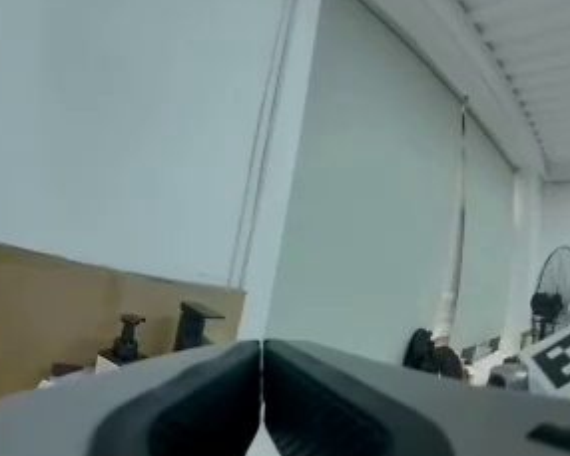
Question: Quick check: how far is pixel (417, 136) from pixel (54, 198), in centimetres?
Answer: 180 cm.

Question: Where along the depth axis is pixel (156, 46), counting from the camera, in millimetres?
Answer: 601 mm.

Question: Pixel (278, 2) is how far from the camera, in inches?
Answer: 32 in.

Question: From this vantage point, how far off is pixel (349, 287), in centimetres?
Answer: 133 cm.

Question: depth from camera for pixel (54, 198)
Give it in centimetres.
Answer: 49 cm.

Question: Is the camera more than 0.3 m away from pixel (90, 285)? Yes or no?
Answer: Yes.

